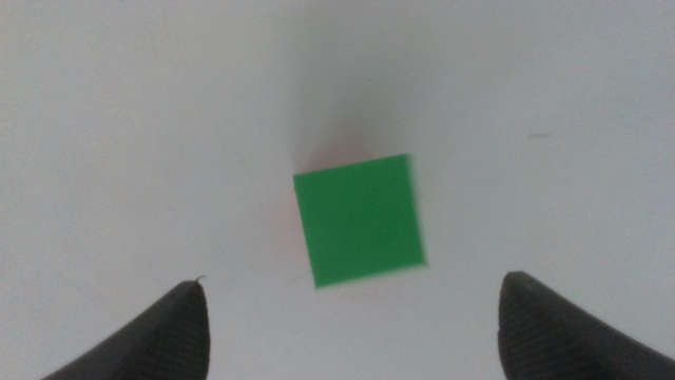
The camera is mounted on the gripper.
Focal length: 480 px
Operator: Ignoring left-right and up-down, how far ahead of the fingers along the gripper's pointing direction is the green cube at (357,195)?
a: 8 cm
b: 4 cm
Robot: a
